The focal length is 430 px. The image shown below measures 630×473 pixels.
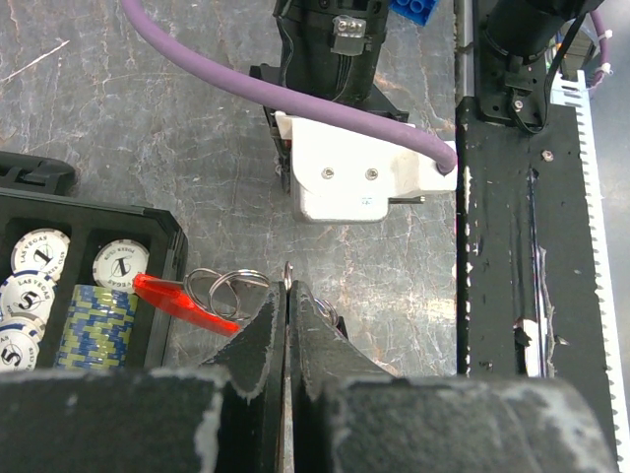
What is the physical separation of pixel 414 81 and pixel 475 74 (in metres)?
0.062

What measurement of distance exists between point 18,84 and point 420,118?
0.363 metres

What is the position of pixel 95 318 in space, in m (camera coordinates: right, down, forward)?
(-0.127, 0.048, 0.239)

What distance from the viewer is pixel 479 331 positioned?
0.344 m

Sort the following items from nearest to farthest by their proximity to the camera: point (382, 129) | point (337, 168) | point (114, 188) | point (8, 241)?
point (382, 129) < point (337, 168) < point (8, 241) < point (114, 188)

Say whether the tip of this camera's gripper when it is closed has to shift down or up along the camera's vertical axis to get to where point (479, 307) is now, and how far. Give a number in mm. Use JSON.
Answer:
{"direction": "down", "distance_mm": 39}

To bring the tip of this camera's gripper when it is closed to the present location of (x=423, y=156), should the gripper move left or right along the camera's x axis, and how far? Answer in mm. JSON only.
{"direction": "right", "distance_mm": 55}

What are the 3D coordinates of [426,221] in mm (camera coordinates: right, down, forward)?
(95, -13, 369)

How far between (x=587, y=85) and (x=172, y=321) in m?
0.457

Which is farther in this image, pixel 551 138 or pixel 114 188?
pixel 551 138

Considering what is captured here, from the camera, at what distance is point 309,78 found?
0.235 metres

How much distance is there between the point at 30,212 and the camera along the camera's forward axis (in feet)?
0.876

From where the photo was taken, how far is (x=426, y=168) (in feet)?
0.598

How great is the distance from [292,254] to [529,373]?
0.206 metres

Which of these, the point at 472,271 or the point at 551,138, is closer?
the point at 472,271

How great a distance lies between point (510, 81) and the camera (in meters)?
0.411

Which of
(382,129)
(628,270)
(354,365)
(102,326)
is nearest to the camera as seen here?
(354,365)

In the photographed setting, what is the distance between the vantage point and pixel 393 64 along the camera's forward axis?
42.0 centimetres

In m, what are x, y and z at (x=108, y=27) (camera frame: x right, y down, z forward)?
(-0.195, -0.198, 0.391)

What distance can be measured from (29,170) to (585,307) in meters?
0.455

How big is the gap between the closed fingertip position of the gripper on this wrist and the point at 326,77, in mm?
136

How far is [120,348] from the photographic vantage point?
0.246 m

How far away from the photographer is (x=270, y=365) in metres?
0.079

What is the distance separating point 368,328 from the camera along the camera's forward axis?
33.2 cm

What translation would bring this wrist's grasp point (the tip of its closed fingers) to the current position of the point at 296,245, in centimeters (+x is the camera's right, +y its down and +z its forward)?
(-0.6, -1.1, 19.7)

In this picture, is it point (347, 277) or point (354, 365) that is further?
point (347, 277)

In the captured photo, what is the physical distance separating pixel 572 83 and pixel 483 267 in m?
0.231
